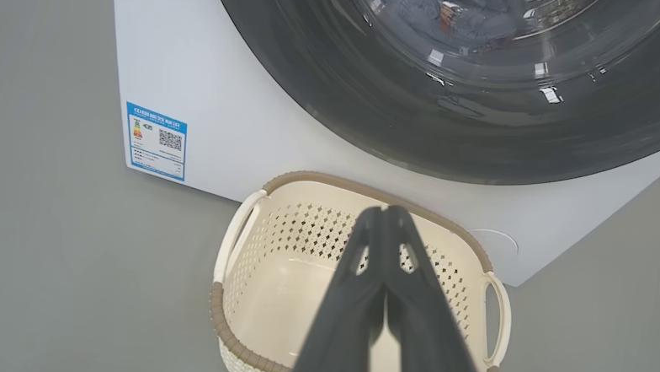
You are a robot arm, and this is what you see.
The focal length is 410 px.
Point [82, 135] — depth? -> 57.9 cm.
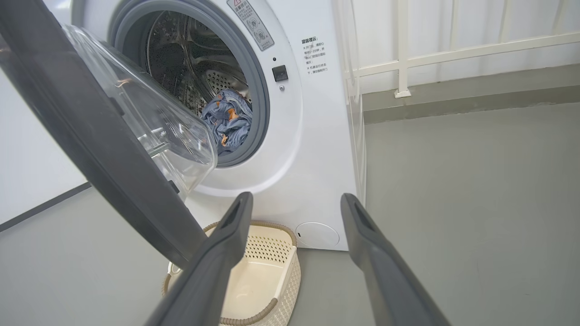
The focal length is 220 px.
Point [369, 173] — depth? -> 75.1 cm.
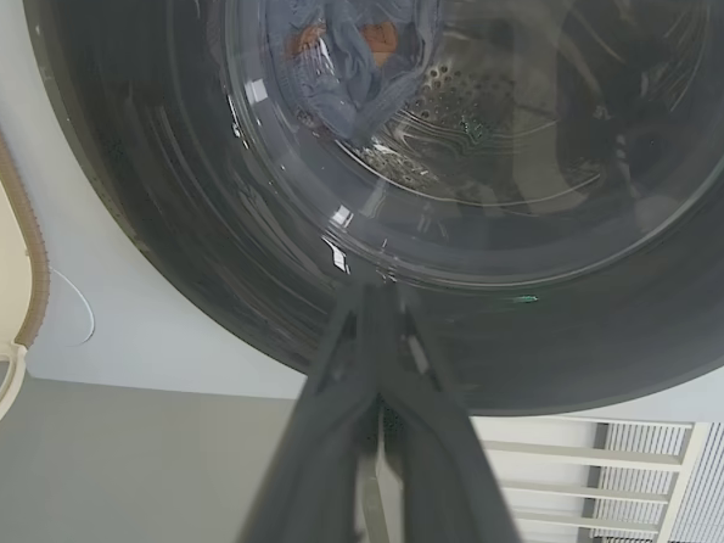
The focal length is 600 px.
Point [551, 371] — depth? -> 38.4 cm.
